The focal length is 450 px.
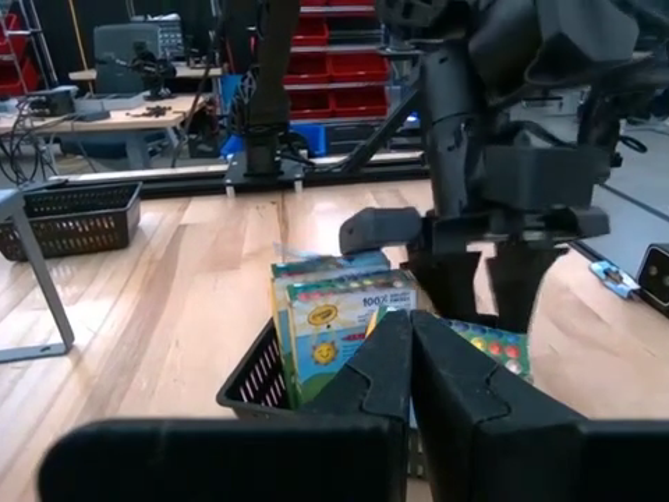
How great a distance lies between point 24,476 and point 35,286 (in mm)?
269

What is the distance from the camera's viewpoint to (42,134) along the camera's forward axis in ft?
5.940

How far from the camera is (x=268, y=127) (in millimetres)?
705

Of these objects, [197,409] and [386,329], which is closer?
[386,329]

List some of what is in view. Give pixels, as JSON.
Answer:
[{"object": "multicoloured packet", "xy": [491, 346]}]

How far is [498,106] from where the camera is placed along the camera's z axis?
264 millimetres

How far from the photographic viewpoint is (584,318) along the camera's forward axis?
1.247ft

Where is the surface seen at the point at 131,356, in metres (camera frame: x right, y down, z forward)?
(-0.163, 0.085, 0.376)

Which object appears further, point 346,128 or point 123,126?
point 346,128

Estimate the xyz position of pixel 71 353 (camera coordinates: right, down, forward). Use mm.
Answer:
(-214, 84, 384)

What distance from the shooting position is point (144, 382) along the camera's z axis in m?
0.345

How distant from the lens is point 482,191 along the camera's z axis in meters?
0.260

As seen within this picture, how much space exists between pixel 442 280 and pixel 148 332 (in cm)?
27.0

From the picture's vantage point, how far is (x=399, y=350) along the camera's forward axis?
81 millimetres

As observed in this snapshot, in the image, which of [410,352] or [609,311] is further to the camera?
[609,311]

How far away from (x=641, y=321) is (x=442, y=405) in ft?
1.280

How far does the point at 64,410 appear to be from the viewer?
12.82 inches

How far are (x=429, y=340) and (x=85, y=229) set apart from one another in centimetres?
56.0
